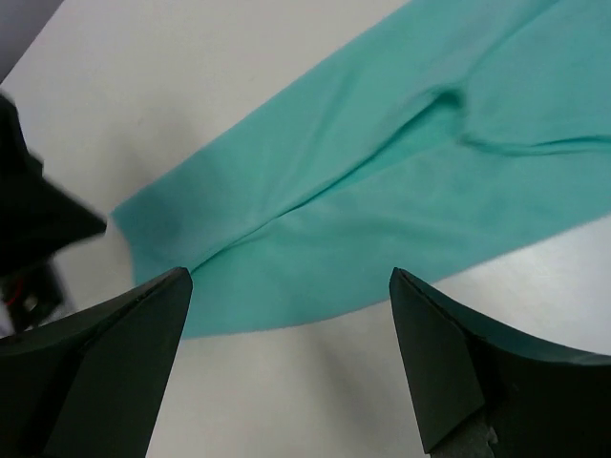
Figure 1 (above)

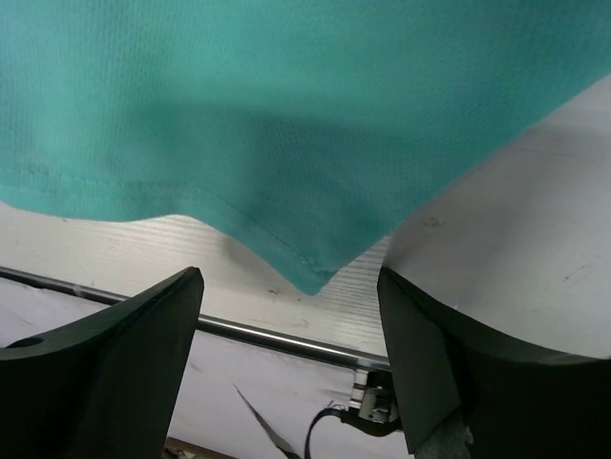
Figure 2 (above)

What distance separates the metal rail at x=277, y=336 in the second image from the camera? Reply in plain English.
The z-distance from the camera to the metal rail at x=277, y=336 in the second image is 21.4cm.
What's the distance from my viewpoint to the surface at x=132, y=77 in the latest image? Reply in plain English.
The estimated depth of the surface at x=132, y=77 in the latest image from the camera is 10.5cm.
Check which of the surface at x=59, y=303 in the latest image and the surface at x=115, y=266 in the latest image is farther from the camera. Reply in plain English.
As for the surface at x=59, y=303 in the latest image and the surface at x=115, y=266 in the latest image, the farther away is the surface at x=59, y=303 in the latest image.
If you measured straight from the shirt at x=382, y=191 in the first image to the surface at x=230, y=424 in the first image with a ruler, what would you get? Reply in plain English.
Taking depth into account, the shirt at x=382, y=191 in the first image and the surface at x=230, y=424 in the first image are 26.5cm apart.
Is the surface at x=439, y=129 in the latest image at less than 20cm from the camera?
yes
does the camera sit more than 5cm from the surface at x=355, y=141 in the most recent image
yes
